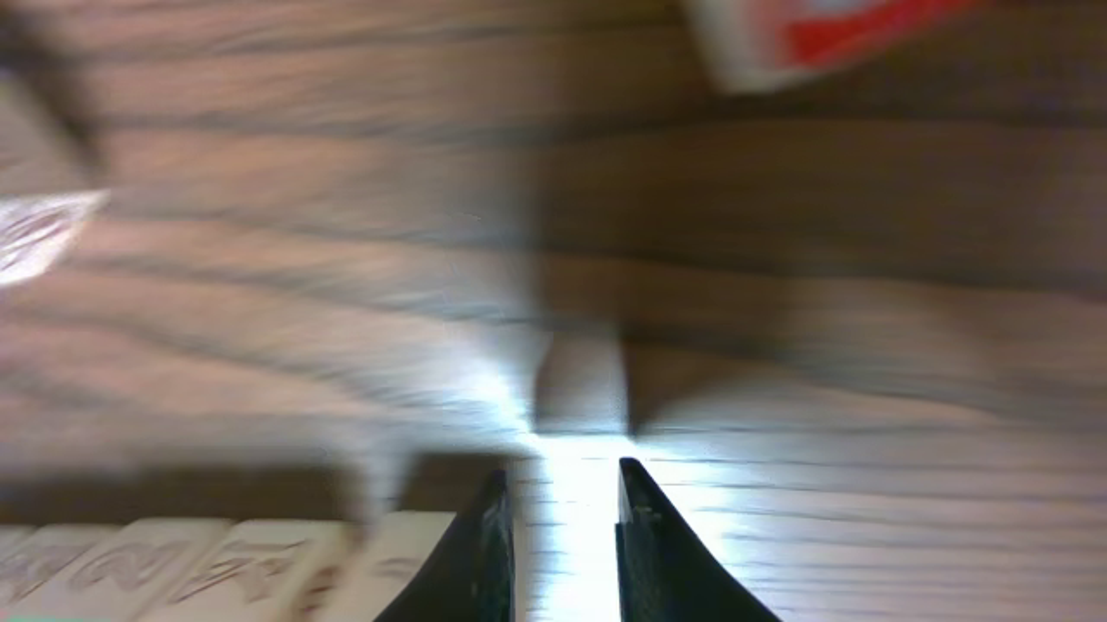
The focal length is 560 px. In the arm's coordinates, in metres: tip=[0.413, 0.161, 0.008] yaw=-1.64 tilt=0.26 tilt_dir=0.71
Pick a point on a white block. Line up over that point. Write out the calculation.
White block: at (386, 564)
Spot straight below the gripper: (562, 464)
Gap right in the image ≈ -0.034 m
Gap up in the image ≈ -0.020 m
Image right, in the arm's axes = (cos(yaw), sin(yaw)) = (cos(-1.64), sin(-1.64)) = (-0.069, -0.998)
Image up, in the arm's axes = (-sin(yaw), cos(yaw)) = (0.998, -0.069)
Move = gap right · image right + gap up · image up = -0.034 · (-0.069, -0.998) + (-0.020) · (0.998, -0.069) = (-0.018, 0.035) m
Goal = tip + move = (0.413, 0.161) + (-0.018, 0.035) = (0.395, 0.196) m
Length of the move = √((-0.018)² + 0.035²) = 0.039 m
Lined up to begin with (within 0.02 m)? 0.039 ≥ 0.02, so no
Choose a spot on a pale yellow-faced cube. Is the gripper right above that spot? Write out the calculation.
Pale yellow-faced cube: at (125, 576)
Spot straight below the gripper: (562, 464)
Gap right in the image ≈ -0.089 m
Gap up in the image ≈ -0.026 m
Image right, in the arm's axes = (cos(yaw), sin(yaw)) = (cos(-1.64), sin(-1.64)) = (-0.069, -0.998)
Image up, in the arm's axes = (-sin(yaw), cos(yaw)) = (0.998, -0.069)
Move = gap right · image right + gap up · image up = -0.089 · (-0.069, -0.998) + (-0.026) · (0.998, -0.069) = (-0.020, 0.091) m
Goal = tip + move = (0.413, 0.161) + (-0.020, 0.091) = (0.393, 0.252) m
Length of the move = √((-0.020)² + 0.091²) = 0.093 m
Lined up (within 0.02 m)? 0.093 ≥ 0.02, so no
